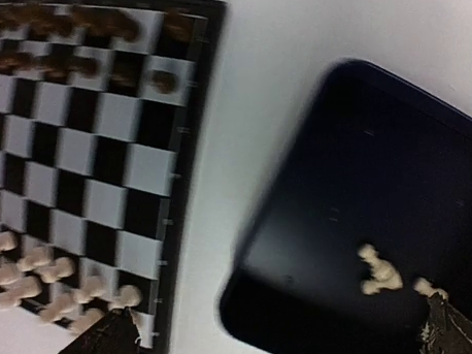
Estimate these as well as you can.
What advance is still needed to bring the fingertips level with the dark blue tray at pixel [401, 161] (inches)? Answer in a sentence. The gripper's remaining advance to be level with the dark blue tray at pixel [401, 161] is 6.2 inches.
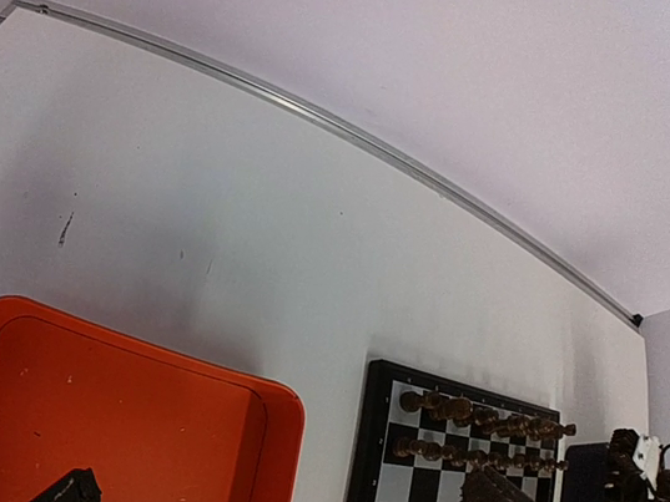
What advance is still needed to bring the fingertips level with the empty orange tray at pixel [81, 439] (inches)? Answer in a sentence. The gripper's remaining advance to be level with the empty orange tray at pixel [81, 439] is 3.9 inches.
